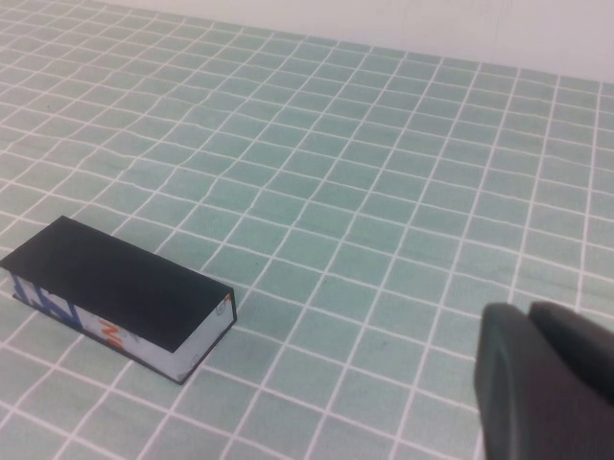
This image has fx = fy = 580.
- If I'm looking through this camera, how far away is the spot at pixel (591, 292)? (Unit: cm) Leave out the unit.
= 46.5
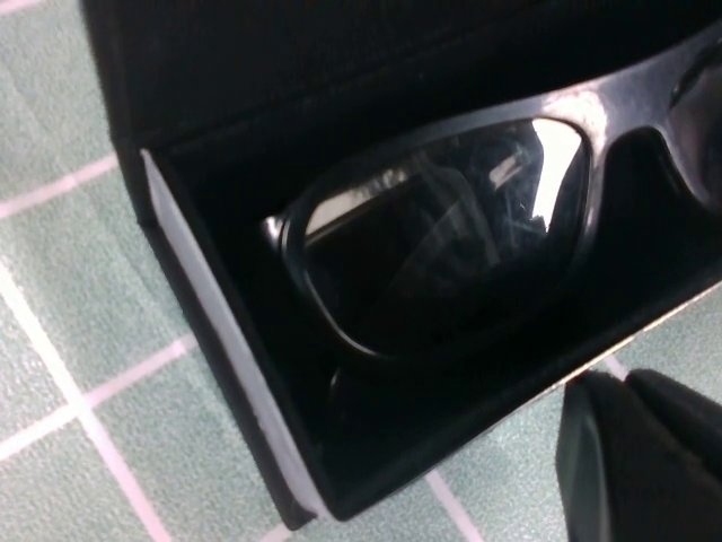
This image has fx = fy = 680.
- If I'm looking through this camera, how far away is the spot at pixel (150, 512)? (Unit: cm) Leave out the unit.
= 12.7
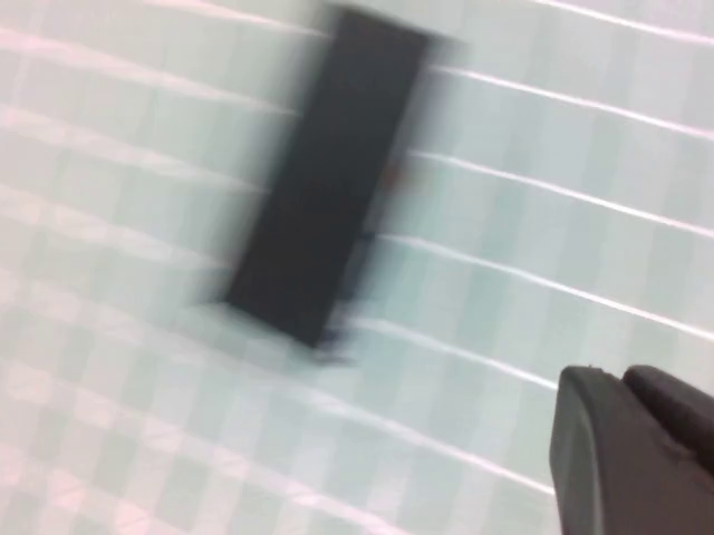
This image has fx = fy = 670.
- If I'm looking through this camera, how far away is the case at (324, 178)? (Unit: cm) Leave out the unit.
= 31.6
